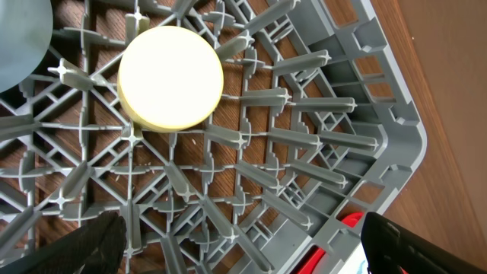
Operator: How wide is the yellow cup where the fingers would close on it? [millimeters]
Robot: Roughly 56 mm
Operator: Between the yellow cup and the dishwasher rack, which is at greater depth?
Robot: The dishwasher rack
